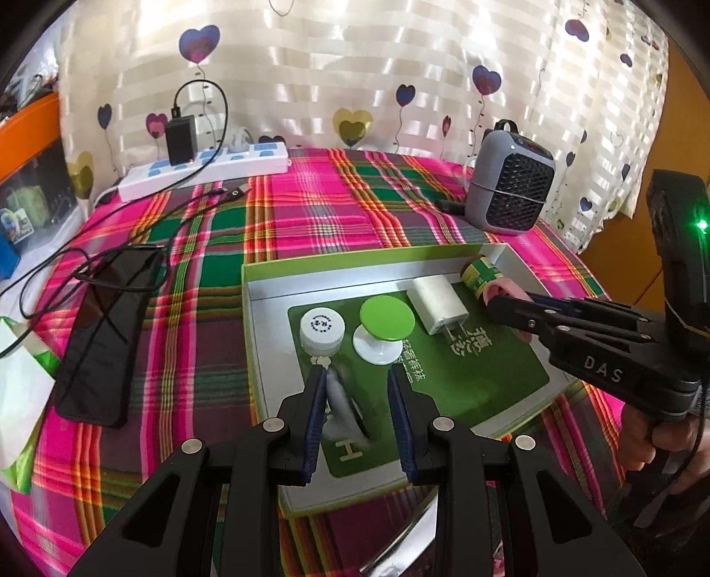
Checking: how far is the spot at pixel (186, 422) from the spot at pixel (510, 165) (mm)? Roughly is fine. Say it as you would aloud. Three hundred sixty-two millimetres.
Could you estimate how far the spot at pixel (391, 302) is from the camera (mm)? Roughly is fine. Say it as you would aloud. One hundred sixty-seven millimetres.
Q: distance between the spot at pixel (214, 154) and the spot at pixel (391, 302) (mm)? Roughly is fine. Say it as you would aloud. Three hundred seven millimetres.
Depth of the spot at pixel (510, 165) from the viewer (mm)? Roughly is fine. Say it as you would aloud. Two hundred thirty-six millimetres.
